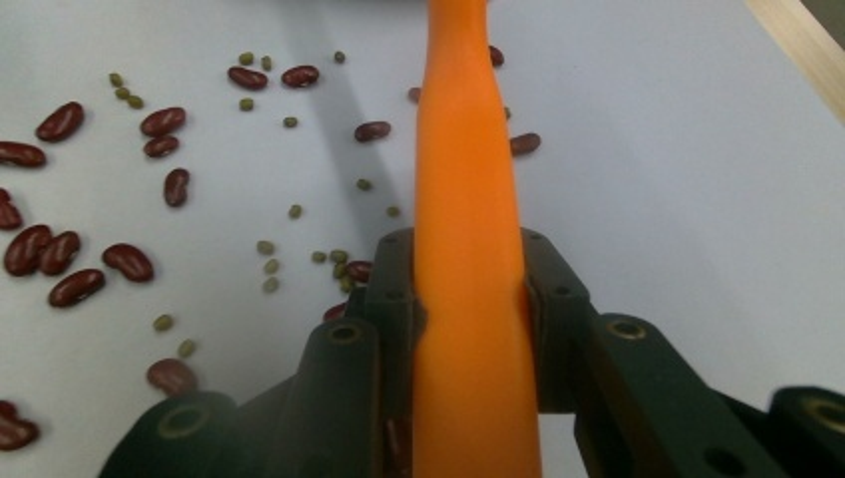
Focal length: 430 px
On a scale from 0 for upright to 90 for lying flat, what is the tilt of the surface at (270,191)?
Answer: Approx. 90°.
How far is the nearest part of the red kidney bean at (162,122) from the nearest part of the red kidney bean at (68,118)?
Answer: Approx. 0.8 inches.
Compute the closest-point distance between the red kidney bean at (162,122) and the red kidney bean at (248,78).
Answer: Approx. 0.9 inches.
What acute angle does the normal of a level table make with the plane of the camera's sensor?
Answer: Approx. 63°.
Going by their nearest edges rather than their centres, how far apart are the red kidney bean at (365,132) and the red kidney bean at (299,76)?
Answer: Approx. 1.1 inches.
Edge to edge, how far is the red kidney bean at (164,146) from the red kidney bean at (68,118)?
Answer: Approx. 0.9 inches.
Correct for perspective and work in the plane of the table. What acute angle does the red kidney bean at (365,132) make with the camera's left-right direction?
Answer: Approx. 18°.
